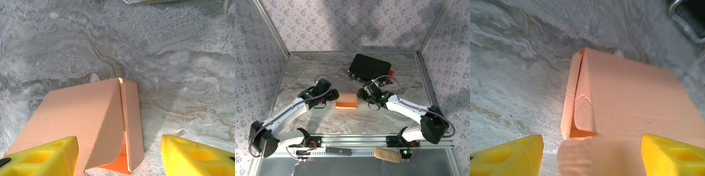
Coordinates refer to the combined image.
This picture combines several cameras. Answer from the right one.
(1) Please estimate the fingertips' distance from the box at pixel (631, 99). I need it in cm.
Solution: about 6.9 cm
